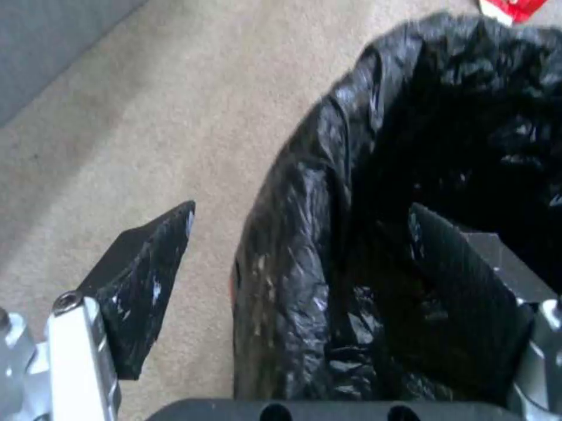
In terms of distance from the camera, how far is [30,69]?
0.34m

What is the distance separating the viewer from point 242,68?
480mm

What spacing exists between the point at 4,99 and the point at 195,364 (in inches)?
12.64

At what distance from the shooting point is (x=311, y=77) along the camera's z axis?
49.7cm

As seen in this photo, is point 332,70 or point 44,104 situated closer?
point 44,104

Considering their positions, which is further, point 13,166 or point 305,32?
point 305,32

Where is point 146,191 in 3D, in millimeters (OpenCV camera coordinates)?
(-182, -20, 377)

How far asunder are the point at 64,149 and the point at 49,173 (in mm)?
30

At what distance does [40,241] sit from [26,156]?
0.319 feet

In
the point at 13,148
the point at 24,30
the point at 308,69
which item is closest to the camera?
the point at 24,30

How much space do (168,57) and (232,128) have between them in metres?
0.15

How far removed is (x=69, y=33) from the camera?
0.37m

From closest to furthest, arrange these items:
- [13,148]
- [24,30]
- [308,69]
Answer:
[24,30] < [13,148] < [308,69]

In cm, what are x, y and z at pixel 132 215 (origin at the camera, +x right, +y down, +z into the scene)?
(-19.4, 0.4, 36.3)

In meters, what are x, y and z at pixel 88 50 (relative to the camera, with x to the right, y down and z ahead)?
(-0.300, -0.186, 0.434)

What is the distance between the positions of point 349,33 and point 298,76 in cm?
14.9

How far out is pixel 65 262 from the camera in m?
0.33

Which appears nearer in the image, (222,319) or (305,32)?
(222,319)

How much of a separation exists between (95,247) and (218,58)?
28.9cm

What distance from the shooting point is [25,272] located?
320mm

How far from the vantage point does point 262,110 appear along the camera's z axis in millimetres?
456

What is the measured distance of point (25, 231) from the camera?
33.4cm

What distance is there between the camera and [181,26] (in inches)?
19.29
